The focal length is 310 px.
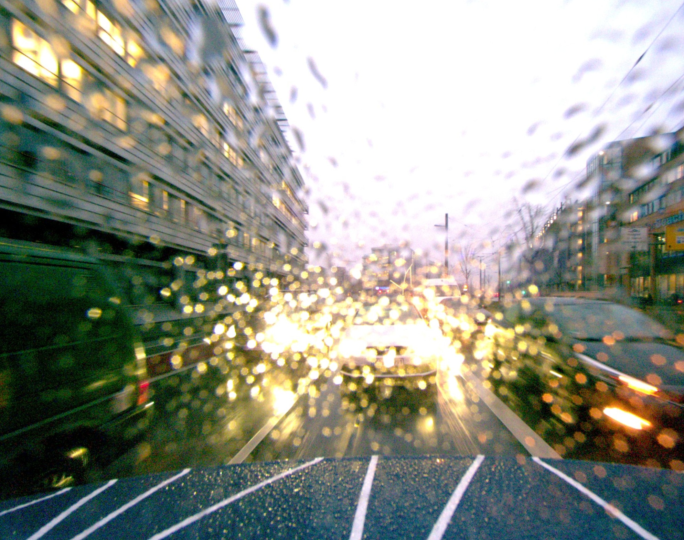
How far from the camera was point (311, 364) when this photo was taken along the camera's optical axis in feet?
25.3

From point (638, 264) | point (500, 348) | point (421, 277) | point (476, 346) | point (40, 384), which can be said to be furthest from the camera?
point (421, 277)

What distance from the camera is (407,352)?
5282mm

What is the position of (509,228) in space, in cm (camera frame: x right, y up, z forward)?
(697, 168, 1239)

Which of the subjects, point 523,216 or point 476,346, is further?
point 523,216

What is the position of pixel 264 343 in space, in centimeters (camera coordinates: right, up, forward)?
(-169, -167, 718)

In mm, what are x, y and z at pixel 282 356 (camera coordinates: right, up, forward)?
(-1272, -1945, 7033)

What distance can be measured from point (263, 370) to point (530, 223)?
1163 cm

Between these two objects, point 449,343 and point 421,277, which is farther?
point 421,277

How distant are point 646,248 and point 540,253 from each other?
2263 cm

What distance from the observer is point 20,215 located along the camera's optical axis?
1160 centimetres

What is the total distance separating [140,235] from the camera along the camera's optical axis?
1636cm

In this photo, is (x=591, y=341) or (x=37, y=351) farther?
(x=591, y=341)

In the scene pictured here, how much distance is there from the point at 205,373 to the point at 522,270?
46439mm

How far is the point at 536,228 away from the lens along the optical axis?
11.6m

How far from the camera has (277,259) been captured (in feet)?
131

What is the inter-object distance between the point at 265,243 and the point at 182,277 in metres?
15.7

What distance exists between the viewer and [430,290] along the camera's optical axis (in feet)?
61.5

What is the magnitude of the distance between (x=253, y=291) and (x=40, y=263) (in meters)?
19.1

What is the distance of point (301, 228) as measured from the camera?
54.0 m

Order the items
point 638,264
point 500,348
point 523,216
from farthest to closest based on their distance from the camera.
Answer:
point 638,264
point 523,216
point 500,348

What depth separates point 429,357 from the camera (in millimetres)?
5415

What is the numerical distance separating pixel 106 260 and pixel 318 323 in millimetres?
12144
